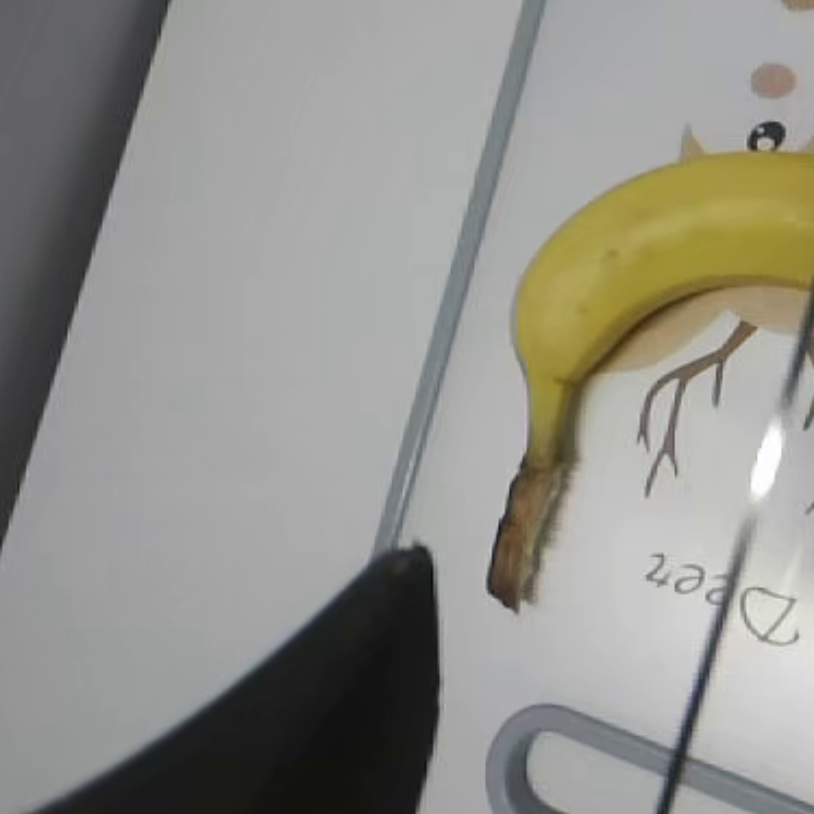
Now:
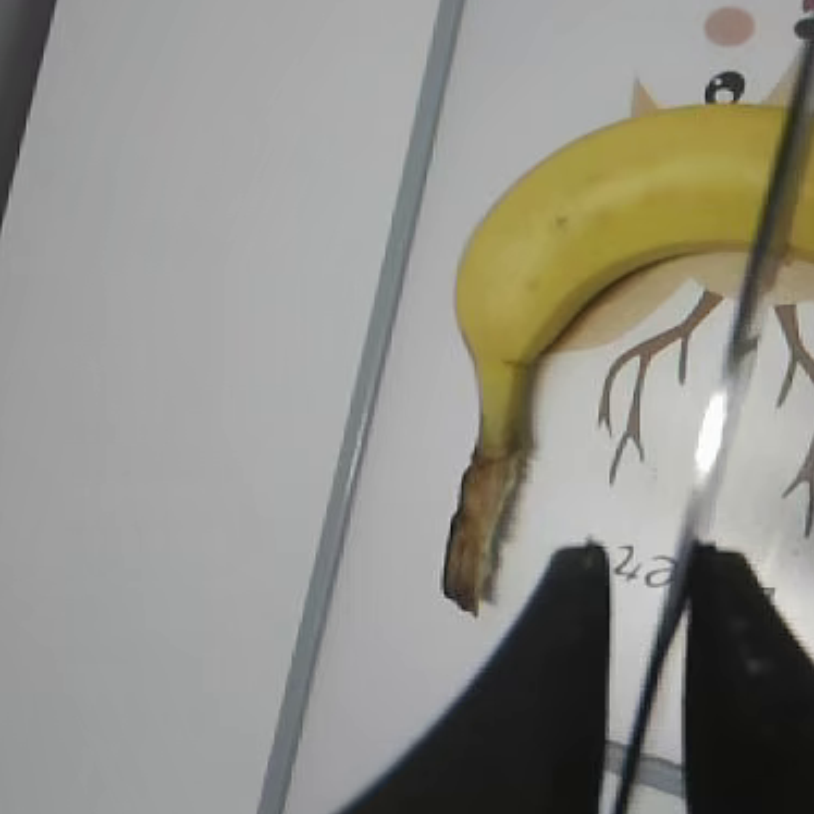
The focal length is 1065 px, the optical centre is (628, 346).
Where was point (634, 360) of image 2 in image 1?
[672, 382]
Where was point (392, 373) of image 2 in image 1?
[450, 386]
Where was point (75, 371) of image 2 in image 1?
[157, 374]
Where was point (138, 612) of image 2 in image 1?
[204, 600]
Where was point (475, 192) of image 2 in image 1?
[533, 223]
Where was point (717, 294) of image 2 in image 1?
[751, 325]
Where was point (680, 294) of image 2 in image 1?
[717, 324]
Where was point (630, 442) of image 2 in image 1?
[665, 458]
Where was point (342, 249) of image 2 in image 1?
[409, 271]
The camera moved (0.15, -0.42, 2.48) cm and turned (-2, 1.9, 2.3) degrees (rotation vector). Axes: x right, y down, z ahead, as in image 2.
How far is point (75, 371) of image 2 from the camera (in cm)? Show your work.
In image 1: (157, 374)
Lens distortion: small
With the camera's turn undone = (157, 374) rotated by (2, -1.9, -2.3) degrees = (115, 357)
Disparity in x = 115 - 75 = 40 px
Pixels from centre = 115 - 628 = -513 px
Depth = (focal length * move right - pixels from centre * move ahead) / disparity = (1065 * 0.15 - (-513) * 2.48) / 40 = (159.75 - (-1272.24)) / 40 = 1431.99 / 40 = 35.8 cm
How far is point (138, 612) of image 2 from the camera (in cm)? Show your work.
In image 1: (204, 600)
Lens distortion: small
With the camera's turn undone = (204, 600) rotated by (2, -1.9, -2.3) degrees = (176, 582)
Disparity in x = 176 - 138 = 38 px
Pixels from centre = 176 - 628 = -452 px
Depth = (focal length * move right - pixels from centre * move ahead) / disparity = (1065 * 0.15 - (-452) * 2.48) / 38 = (159.75 - (-1120.96)) / 38 = 1280.71 / 38 = 33.7 cm
